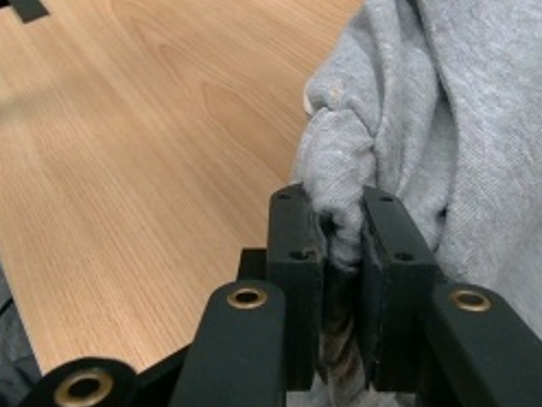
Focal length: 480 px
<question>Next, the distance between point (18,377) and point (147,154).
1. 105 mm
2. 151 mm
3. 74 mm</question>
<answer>2</answer>
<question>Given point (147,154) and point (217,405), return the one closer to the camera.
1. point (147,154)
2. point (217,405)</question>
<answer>2</answer>
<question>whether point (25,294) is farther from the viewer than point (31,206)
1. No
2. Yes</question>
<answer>1</answer>
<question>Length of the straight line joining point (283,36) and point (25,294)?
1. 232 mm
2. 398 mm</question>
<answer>1</answer>
